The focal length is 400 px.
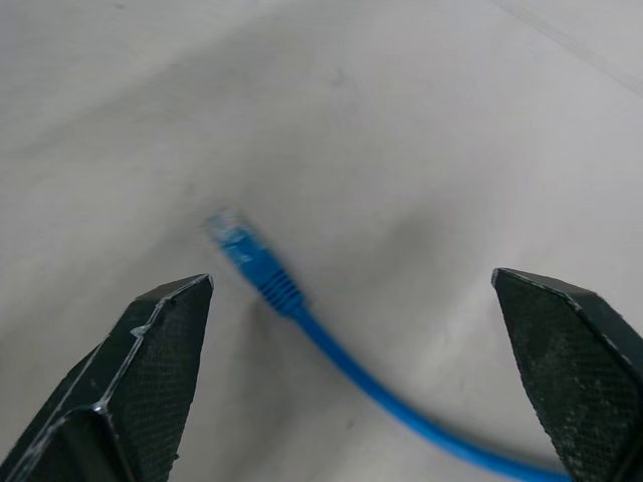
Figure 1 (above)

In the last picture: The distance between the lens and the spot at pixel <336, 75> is 16.8 centimetres.
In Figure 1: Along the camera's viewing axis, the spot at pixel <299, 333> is 11.8 centimetres out.
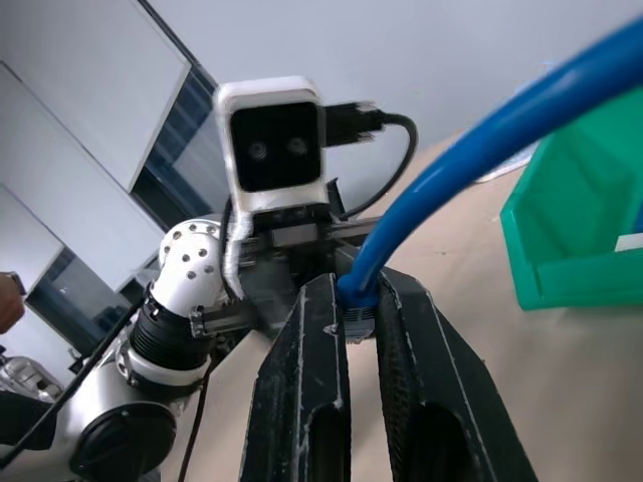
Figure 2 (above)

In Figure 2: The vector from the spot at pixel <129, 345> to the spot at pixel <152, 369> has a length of 2.4 centimetres.
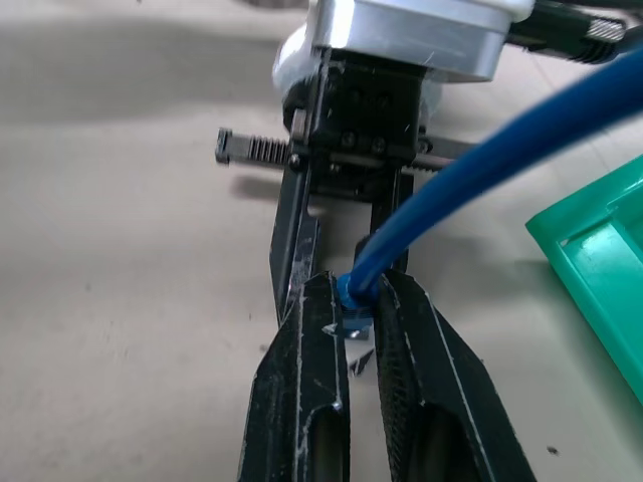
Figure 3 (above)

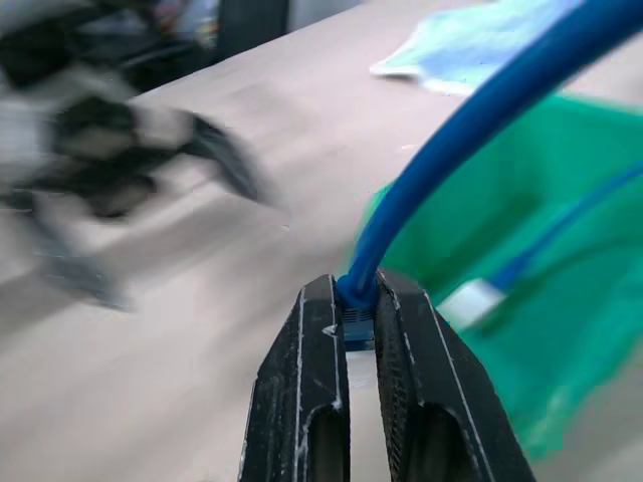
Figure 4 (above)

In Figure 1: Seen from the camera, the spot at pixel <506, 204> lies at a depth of 14.7 centimetres.
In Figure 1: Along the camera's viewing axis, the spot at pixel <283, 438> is 10.4 centimetres out.
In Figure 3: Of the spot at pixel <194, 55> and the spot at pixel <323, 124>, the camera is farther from the spot at pixel <194, 55>.
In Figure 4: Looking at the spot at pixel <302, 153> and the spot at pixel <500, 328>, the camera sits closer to the spot at pixel <500, 328>.
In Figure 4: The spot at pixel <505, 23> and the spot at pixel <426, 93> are 12.0 centimetres apart.
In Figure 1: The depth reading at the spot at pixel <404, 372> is 11.6 centimetres.
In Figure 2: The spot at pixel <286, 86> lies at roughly 16.8 centimetres from the camera.
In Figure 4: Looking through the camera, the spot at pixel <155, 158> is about 18.9 centimetres away.
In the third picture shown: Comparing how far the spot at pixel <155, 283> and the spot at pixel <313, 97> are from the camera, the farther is the spot at pixel <155, 283>.
